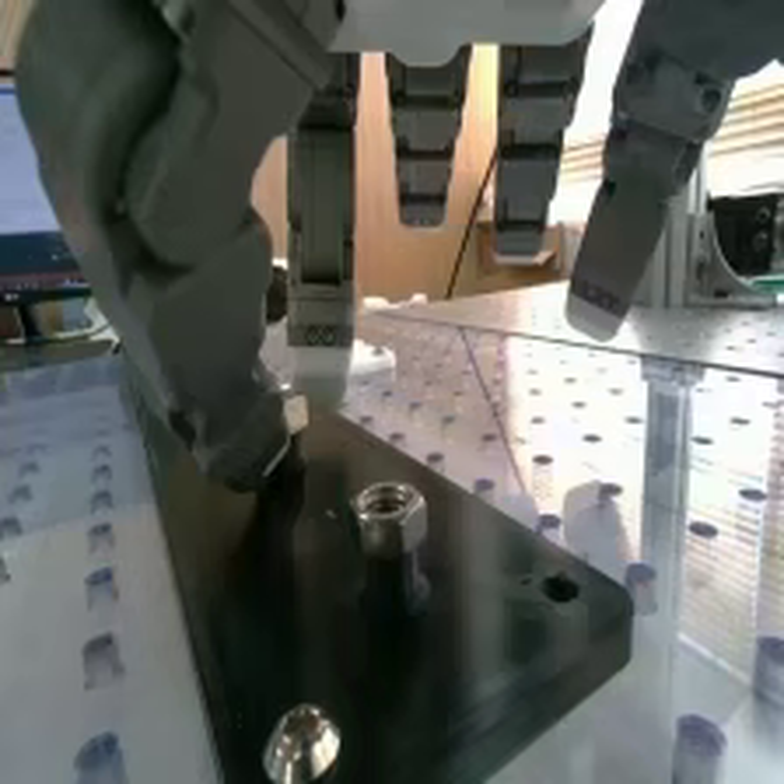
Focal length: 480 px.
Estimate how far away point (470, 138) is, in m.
3.326
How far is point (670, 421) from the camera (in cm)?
17.6
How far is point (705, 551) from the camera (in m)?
0.106
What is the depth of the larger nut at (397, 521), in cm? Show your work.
Physical size ~ 1.2 cm
Edges: (358, 521), (425, 521)
Apparent size = 425 - 358 = 67 px
Depth = focal length * physical size / apparent size = 480 * 1.2 / 67 = 8.6 cm
